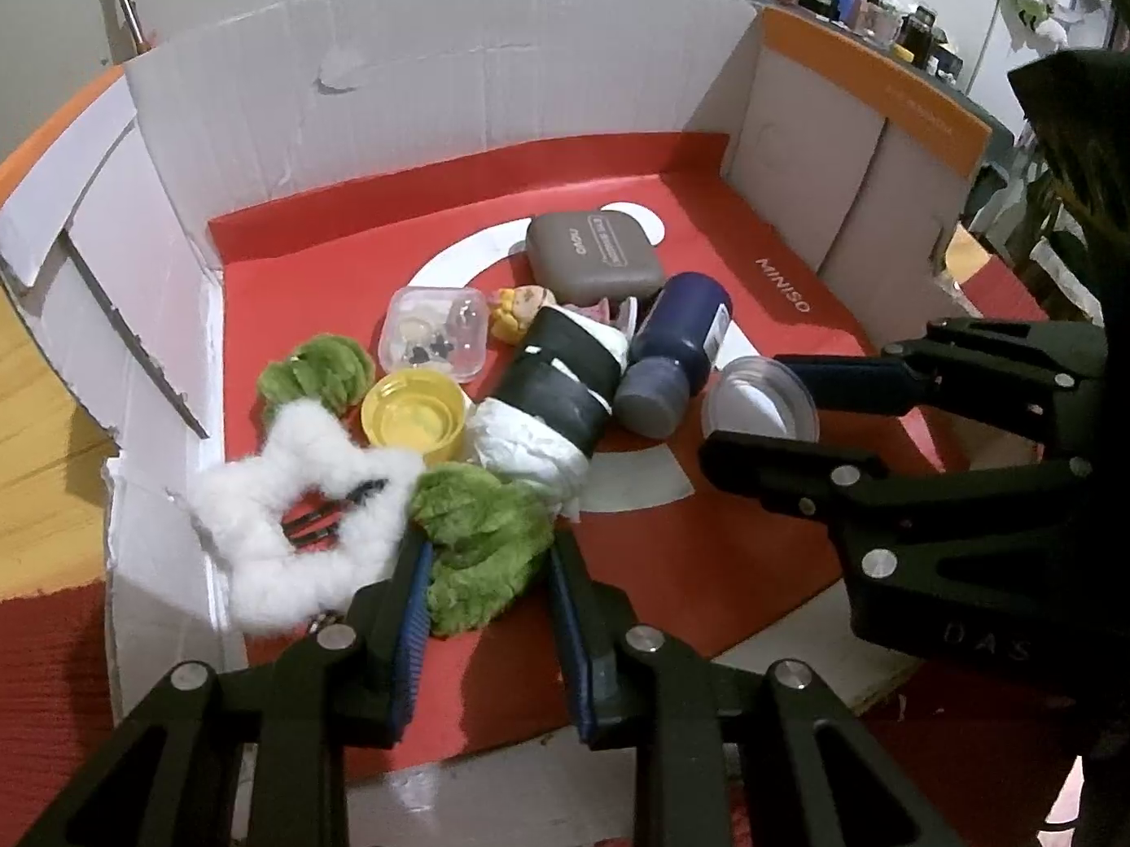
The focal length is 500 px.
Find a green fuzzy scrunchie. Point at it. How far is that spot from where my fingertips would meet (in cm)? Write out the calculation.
Where the fingertips would meet: pixel (489, 548), depth: about 13.1 cm
Green fuzzy scrunchie: pixel (481, 539), depth: about 11.0 cm
Forward = object depth - fingertip depth = 11.0 - 13.1 = -2.1 cm
Right of the fingertips: about -0.2 cm
Down from the fingertips: about -0.8 cm
Distance = sqrt(forward^2 + right^2 + down^2) = sqrt((-2.1)^2 + (-0.2)^2 + (-0.8)^2) = 2.3 cm
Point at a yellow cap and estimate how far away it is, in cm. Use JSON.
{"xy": [412, 416], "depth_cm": 14.1}
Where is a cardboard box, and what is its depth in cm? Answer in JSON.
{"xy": [457, 75], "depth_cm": 16.3}
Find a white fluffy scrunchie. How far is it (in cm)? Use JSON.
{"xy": [294, 514], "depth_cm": 12.7}
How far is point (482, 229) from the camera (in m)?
0.20
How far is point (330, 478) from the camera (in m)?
0.12
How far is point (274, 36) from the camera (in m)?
0.12
